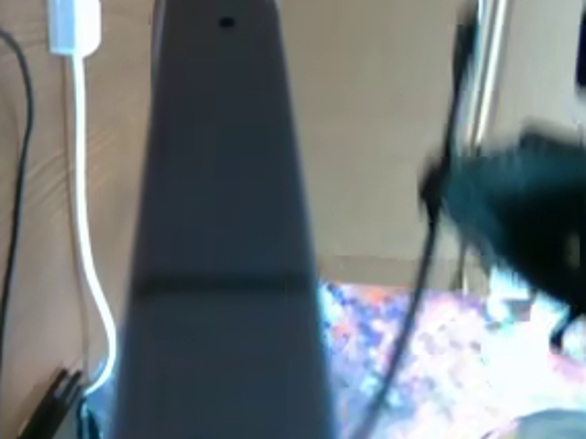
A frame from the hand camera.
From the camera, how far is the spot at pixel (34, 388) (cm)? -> Somewhere near 52.4 centimetres.
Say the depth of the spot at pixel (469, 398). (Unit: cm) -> Around 104.6 centimetres.
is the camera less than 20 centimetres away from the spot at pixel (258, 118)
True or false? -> True.
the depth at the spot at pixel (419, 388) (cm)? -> About 104.4 centimetres.
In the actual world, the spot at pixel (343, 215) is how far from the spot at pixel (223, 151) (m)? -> Somewhere around 0.888 metres.
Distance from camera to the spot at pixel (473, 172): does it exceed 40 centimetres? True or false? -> False.
